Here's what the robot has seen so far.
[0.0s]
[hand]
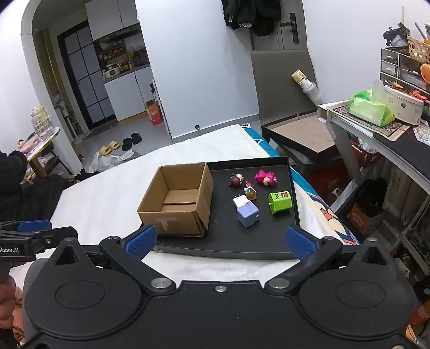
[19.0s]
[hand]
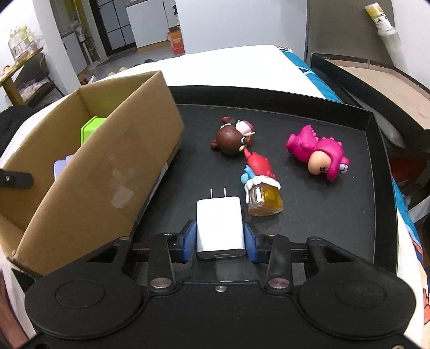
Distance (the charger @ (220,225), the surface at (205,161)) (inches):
4.2
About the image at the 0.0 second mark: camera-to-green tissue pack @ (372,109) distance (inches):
13.3
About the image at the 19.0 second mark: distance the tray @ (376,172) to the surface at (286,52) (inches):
16.0
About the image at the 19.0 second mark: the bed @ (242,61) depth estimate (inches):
15.7
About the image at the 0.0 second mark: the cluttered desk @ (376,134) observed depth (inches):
12.9
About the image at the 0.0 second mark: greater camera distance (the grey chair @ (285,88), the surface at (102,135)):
surface at (102,135)
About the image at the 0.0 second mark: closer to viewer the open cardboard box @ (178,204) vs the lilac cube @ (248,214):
lilac cube
